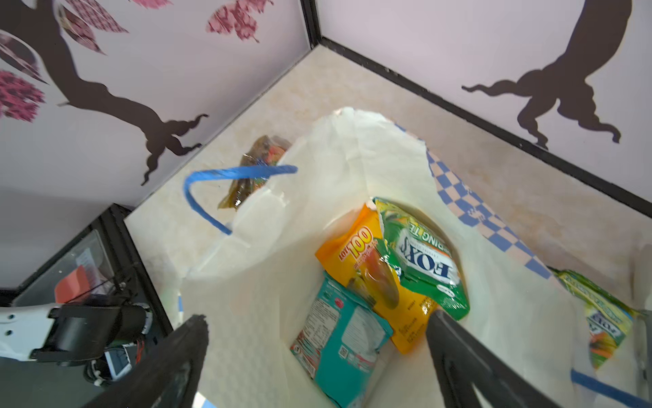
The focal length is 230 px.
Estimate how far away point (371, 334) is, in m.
0.34
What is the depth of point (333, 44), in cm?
67.6
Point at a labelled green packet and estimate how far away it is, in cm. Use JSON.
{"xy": [415, 251], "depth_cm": 28.0}
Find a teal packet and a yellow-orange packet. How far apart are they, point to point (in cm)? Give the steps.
Teal packet: at (338, 343), depth ≈ 34.8 cm
Yellow-orange packet: at (351, 261), depth ≈ 37.8 cm
Difference across the image ≈ 11.2 cm
Depth difference = 37.8 − 34.8 = 3.0 cm
Straight-line distance = √(difference across the image² + depth difference²) = √(11.2² + 3.0²) = 11.6 cm
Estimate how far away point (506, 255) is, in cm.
15.5
